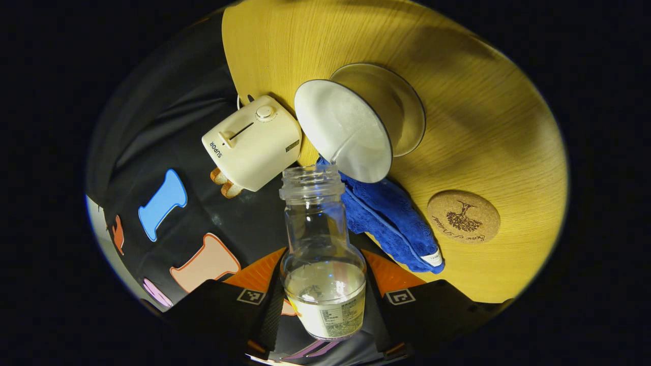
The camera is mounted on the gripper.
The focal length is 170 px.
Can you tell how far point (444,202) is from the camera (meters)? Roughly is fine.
Approximately 0.14 m.
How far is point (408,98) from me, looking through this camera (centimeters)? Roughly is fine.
Approximately 9 cm.
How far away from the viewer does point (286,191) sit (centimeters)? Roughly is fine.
Approximately 9 cm.
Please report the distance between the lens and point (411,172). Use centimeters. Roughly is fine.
Approximately 16 cm.
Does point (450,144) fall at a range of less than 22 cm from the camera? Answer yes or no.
Yes.
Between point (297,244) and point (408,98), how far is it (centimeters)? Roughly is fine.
Approximately 13 cm.
